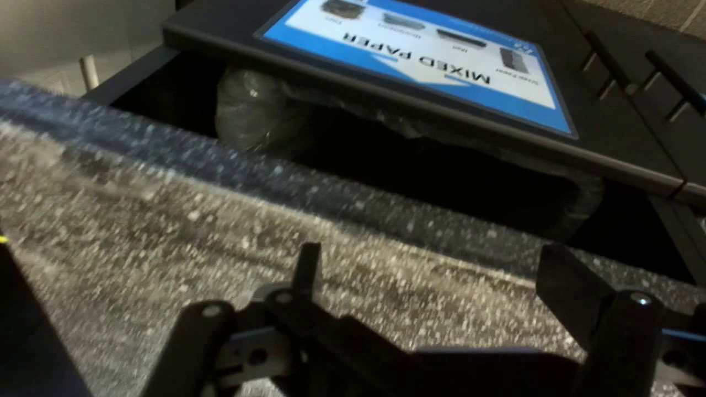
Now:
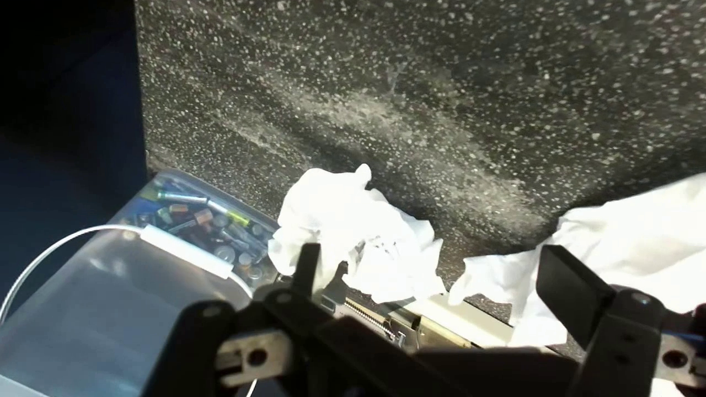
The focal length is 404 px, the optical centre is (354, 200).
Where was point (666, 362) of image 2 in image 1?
on the gripper
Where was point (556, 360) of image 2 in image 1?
on the gripper
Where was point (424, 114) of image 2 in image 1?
hidden
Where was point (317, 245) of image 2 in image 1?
moved
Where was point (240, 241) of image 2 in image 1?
out of view
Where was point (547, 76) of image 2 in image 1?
hidden
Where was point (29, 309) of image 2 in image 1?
out of view
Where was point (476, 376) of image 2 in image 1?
on the gripper
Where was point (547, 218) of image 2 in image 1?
out of view
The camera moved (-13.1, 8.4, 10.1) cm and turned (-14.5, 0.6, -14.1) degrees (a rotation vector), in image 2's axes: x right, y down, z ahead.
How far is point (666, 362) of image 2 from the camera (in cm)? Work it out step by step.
Match in image 1: it moves with the camera, so can't triangulate
Estimated depth ≈ 11.4 cm
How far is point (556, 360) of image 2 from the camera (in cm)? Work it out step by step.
Match in image 1: it moves with the camera, so can't triangulate
Estimated depth ≈ 9.3 cm
